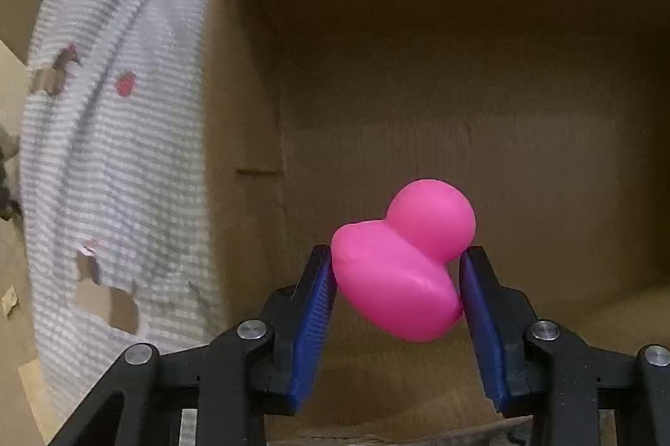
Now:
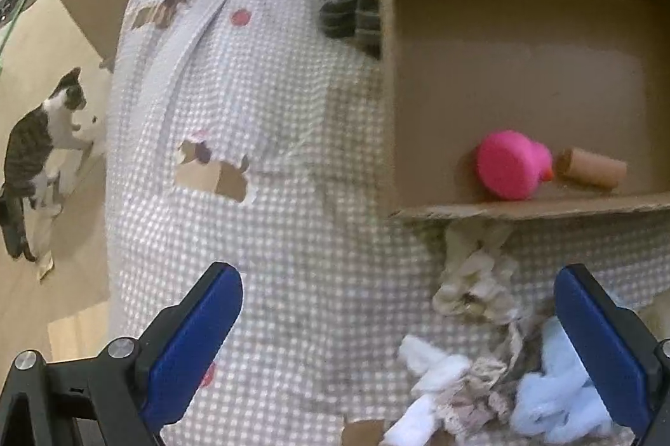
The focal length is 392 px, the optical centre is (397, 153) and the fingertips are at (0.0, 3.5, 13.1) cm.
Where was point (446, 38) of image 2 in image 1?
[350, 124]
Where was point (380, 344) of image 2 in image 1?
out of view
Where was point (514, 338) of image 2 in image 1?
out of view
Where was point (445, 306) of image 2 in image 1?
out of view
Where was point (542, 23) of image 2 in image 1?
[484, 88]
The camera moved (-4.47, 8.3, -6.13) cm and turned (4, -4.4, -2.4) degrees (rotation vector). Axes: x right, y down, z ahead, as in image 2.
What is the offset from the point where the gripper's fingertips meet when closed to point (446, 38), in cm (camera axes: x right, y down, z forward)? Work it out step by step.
Same point in image 1: (350, 124)
Lens distortion: small
With the camera's turn undone = (350, 124) rotated by (-4, 4.4, 2.4) degrees = (381, 150)
Parallax in y = 150 - 38 = 112 px
Pixels from centre = 150 - 153 = -3 px
Depth = (focal length · move down - pixels from centre · move ahead) / parallax = (392 · 8.3 - (-3) · (-6.13)) / 112 = (3253.6 - 18.39) / 112 = 3235.21 / 112 = 28.9 cm
Right of the camera ≈ 3.7 cm
Down from the camera ≈ -8.8 cm
From the fingertips = (right, down, depth) - fingertips = (3.7, -8.8, 28.9) - (0.0, 3.5, 13.1) = (3.7, -12.3, 15.8) cm
Between the fingers? no
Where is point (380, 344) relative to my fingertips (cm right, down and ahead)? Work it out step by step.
Same point in image 1: out of view, so can't triangulate
Depth by eye ≈ 20.7 cm
Right of the camera ≈ -1.0 cm
Down from the camera ≈ 11.0 cm
From the fingertips = (right, down, depth) - fingertips = (-1.0, 11.0, 20.7) - (0.0, 3.5, 13.1) = (-1.0, 7.5, 7.6) cm
Between the fingers? no
